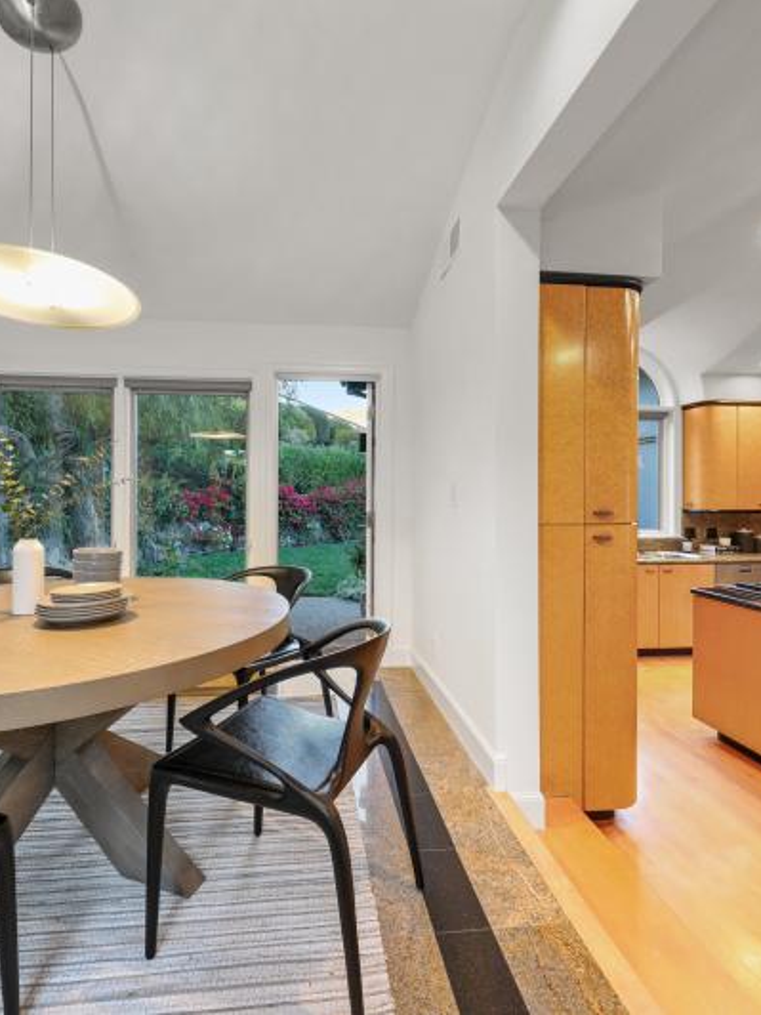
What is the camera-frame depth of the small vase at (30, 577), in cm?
160.7
